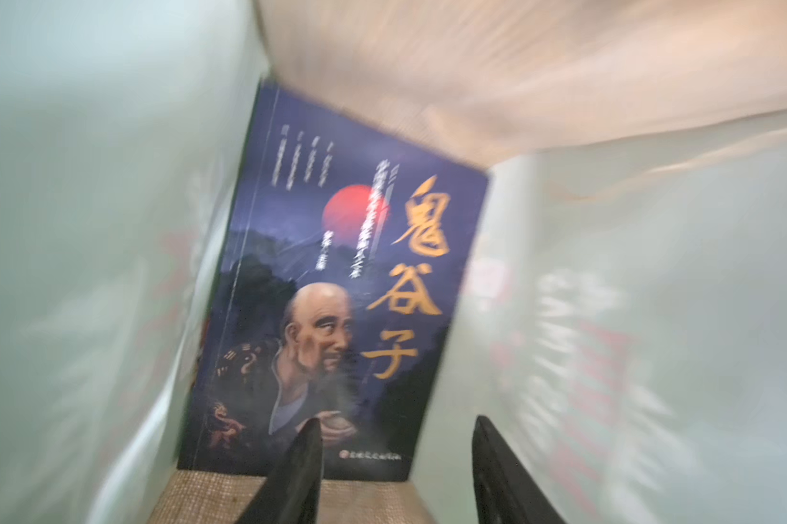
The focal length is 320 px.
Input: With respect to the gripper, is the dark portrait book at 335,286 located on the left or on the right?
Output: Left
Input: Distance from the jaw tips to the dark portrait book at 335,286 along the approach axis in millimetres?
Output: 104 mm
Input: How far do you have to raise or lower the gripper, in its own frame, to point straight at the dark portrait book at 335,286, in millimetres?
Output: 21 mm down
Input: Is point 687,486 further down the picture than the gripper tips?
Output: Yes
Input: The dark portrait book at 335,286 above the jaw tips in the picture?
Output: Yes
